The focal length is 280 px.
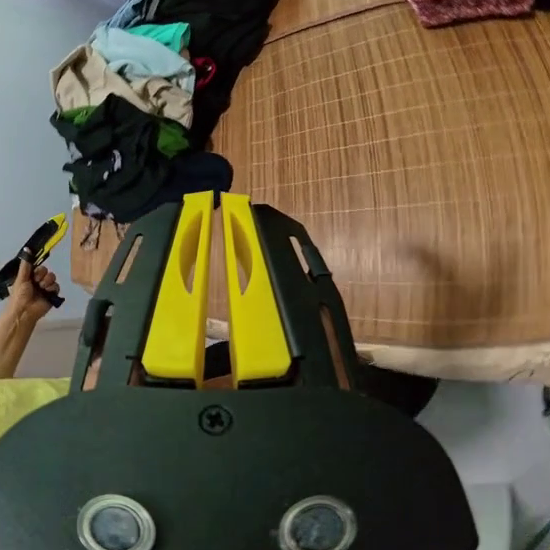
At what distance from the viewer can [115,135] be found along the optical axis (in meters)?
0.731

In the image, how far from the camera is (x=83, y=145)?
29.92 inches

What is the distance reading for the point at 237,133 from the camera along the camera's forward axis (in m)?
0.793

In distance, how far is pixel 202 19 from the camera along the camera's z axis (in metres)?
0.616

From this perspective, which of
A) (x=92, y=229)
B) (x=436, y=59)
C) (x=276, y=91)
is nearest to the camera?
(x=436, y=59)

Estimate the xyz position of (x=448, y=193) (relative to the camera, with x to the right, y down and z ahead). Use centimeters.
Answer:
(38.1, -15.1, 53.2)

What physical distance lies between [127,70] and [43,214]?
183.9 centimetres

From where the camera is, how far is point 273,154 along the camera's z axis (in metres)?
0.737

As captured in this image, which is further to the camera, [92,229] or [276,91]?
[92,229]

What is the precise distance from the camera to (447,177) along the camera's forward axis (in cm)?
52.9

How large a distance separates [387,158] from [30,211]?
2.508 m

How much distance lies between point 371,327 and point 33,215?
8.176 ft

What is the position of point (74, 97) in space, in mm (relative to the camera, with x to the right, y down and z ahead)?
(-746, -639, 712)

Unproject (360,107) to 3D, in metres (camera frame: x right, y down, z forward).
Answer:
(0.231, -0.399, 0.601)

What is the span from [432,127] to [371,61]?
243mm

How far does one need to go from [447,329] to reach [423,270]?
0.452ft

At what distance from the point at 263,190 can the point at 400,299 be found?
457 mm

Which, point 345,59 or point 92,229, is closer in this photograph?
point 345,59

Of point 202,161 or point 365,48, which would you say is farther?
point 202,161

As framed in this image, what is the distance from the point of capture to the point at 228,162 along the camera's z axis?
82.0cm

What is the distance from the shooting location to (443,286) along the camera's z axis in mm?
555

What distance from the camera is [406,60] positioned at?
0.522 metres

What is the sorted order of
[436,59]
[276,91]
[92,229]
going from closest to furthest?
[436,59] → [276,91] → [92,229]
